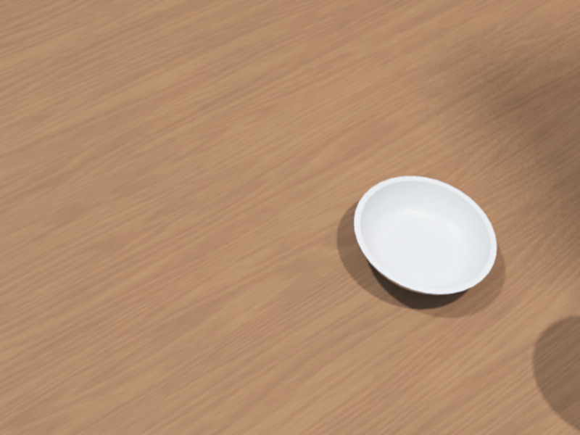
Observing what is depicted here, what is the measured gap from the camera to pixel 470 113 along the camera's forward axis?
2.339 ft

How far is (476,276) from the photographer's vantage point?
0.61m

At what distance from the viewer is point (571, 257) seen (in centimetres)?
65.7

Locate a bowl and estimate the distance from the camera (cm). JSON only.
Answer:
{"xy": [425, 235], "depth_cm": 64.2}

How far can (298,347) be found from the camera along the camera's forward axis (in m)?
0.59

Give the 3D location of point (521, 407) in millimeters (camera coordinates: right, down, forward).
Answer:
(116, 95, 589)

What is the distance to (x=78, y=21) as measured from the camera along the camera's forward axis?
2.295 ft

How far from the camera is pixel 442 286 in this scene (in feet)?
2.02

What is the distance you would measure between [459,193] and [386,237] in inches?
1.90

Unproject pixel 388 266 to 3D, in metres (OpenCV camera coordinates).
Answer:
(0.052, 0.026, 0.623)

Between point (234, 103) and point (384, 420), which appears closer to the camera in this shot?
point (384, 420)

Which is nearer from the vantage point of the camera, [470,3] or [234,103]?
[234,103]

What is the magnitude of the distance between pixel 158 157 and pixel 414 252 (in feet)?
0.49

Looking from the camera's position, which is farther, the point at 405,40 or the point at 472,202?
the point at 405,40

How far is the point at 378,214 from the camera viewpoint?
0.64m

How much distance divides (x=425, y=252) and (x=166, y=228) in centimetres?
13.9

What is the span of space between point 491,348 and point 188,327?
15.7 centimetres

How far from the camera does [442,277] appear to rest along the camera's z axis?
2.052 ft
